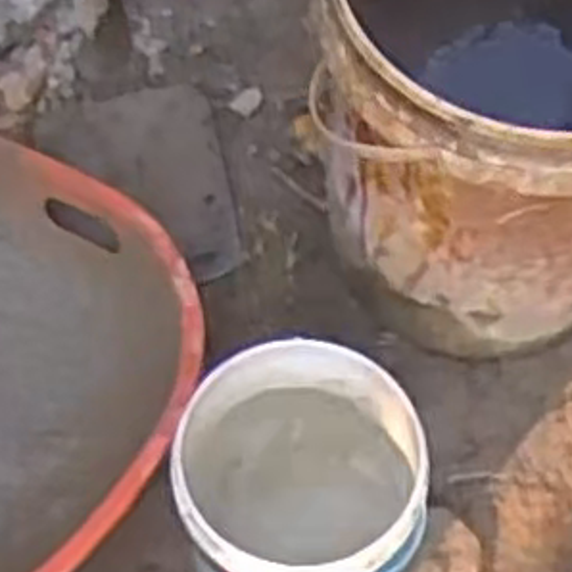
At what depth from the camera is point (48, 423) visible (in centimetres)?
110.5

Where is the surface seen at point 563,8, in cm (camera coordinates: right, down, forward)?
(22.2, -22.1, 100.3)

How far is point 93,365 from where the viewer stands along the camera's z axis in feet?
3.677

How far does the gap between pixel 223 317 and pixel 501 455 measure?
0.269m

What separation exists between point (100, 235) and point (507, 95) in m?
0.379

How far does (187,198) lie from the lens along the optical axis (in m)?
1.195

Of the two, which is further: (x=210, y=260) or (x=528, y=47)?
(x=210, y=260)

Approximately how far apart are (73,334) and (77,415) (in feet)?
0.236

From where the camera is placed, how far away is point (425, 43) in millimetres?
973

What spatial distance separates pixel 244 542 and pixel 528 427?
13.16 inches

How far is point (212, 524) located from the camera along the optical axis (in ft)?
2.943

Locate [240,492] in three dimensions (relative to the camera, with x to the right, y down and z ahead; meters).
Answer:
(-0.034, 0.153, 0.973)

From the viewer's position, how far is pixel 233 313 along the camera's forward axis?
3.745ft

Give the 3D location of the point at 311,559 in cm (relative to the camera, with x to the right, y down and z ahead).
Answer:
(1.7, 18.1, 87.4)

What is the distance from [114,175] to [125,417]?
23.6 cm

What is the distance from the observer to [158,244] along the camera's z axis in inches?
41.53

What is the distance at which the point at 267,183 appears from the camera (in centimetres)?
123.1

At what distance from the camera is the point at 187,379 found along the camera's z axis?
39.14 inches

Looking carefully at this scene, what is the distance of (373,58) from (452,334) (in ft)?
1.121
